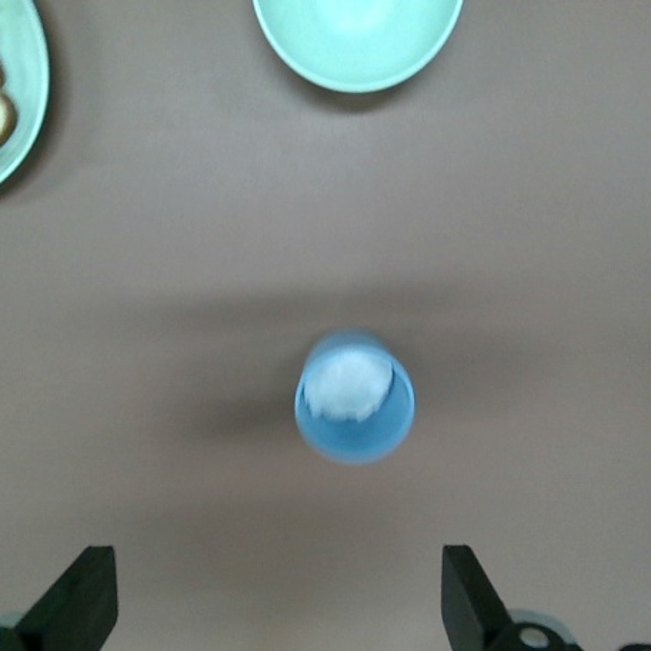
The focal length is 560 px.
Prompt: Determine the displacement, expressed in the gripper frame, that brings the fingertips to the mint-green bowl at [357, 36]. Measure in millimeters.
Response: right: 39, then up: 261, then forward: 246

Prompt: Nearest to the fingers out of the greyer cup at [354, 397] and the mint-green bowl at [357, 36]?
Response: greyer cup

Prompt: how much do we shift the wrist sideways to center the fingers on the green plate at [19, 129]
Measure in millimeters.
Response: left: 206

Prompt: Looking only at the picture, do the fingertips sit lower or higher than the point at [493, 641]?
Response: higher

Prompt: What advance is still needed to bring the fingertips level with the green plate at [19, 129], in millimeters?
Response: 253

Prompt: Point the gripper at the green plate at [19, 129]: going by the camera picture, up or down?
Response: up

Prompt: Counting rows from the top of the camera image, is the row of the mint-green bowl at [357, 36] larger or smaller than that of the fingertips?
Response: smaller

